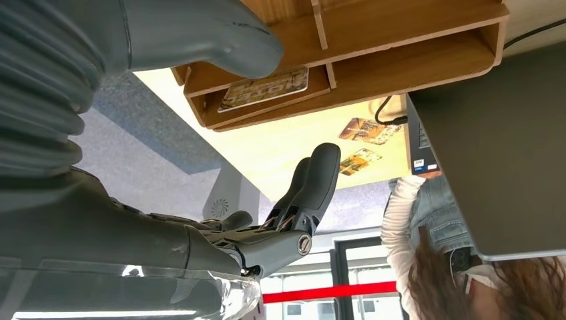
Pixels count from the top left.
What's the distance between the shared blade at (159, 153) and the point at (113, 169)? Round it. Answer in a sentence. No shared blade in view, so I can't say.
The card at (263, 89) closer than 0.13 m to the lens? no
